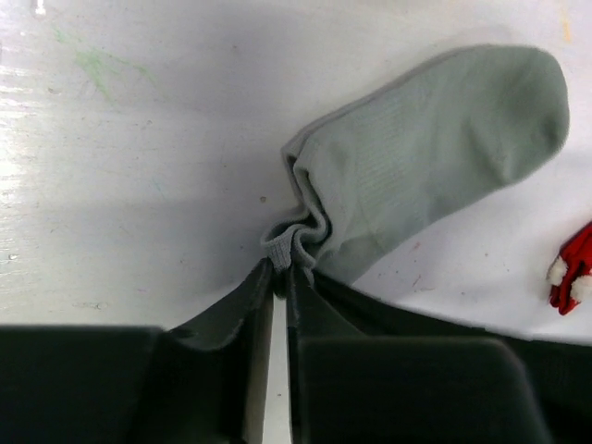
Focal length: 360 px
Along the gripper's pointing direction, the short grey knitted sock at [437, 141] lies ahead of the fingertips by 6.0 cm.
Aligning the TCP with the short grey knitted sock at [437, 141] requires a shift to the right.
